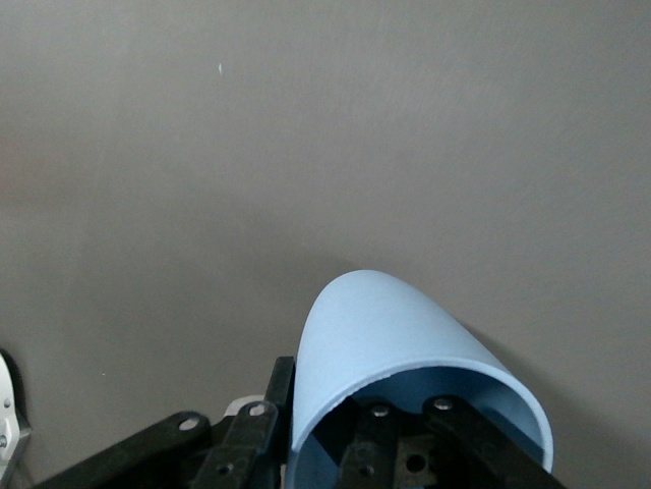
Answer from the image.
- pixel of the cup: (388, 327)
